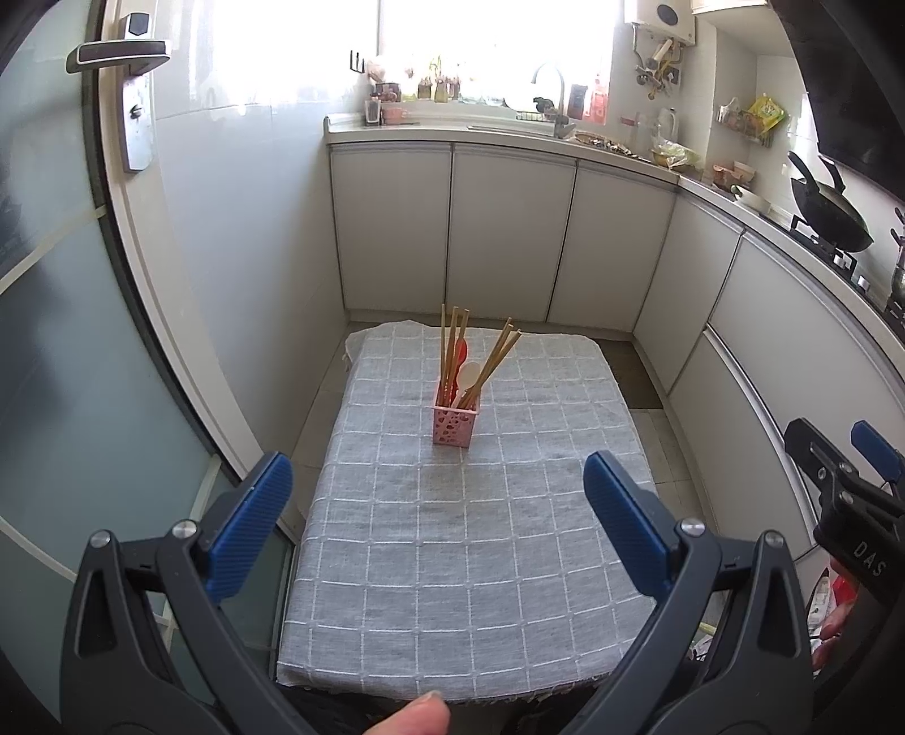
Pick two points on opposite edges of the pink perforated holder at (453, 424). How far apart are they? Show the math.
True span ≈ 6.3 cm
Opposite edges: (433, 420), (475, 421)
Span in the image = √((475 − 433)² + (421 − 420)²) = 42 px
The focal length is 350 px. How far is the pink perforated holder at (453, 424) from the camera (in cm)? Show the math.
Distance = focal length × true span ÷ span in the image = 350 × 6.3 ÷ 42 = 52.5 cm
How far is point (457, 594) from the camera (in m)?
0.36
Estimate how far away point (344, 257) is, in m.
1.10
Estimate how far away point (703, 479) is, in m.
0.71
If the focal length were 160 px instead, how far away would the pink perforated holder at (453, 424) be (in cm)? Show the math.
Distance = focal length × true span ÷ span in the image = 160 × 6.3 ÷ 42 = 24.0 cm
